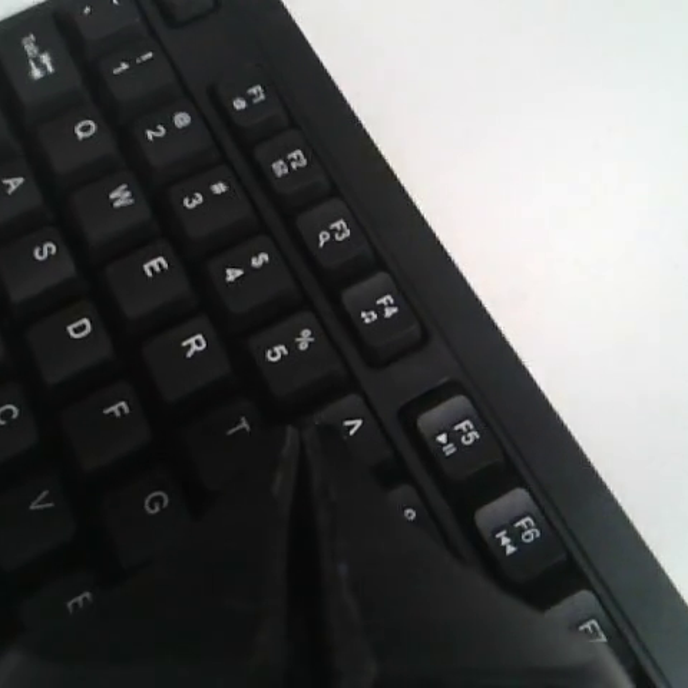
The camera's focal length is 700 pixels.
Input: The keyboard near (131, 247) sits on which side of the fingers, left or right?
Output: Left
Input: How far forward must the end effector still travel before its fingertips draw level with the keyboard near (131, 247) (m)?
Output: 0.044 metres
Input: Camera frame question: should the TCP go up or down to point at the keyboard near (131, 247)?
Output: Up
